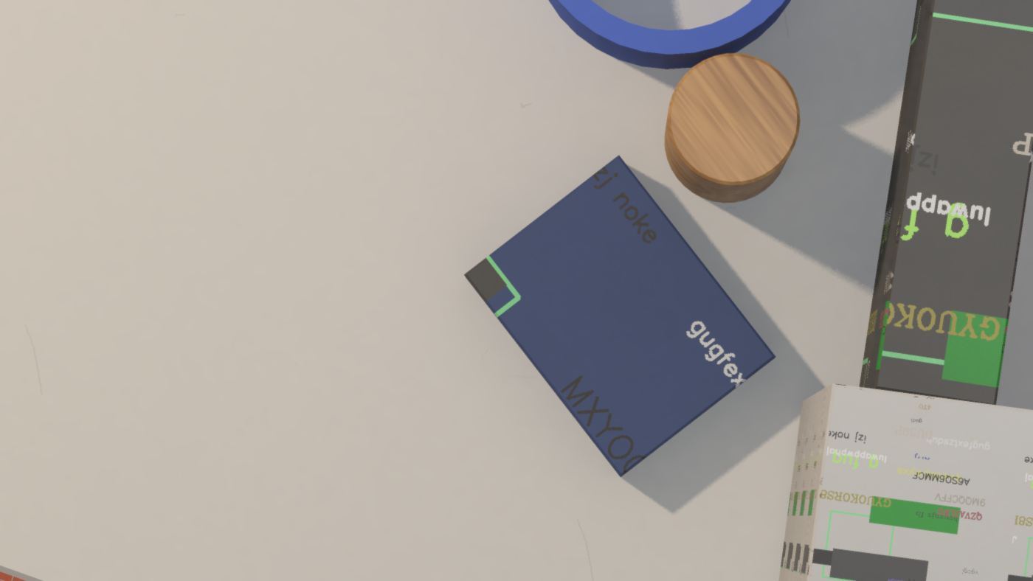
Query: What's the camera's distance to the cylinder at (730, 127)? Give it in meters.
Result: The cylinder at (730, 127) sits about 1.40 m away.
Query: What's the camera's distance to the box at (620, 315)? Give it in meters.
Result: The box at (620, 315) sits about 1.46 m away.
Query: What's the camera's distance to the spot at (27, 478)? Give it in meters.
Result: The spot at (27, 478) sits about 1.48 m away.
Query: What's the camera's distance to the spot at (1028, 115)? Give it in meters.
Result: The spot at (1028, 115) sits about 1.39 m away.
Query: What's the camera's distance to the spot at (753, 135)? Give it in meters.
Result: The spot at (753, 135) sits about 1.40 m away.
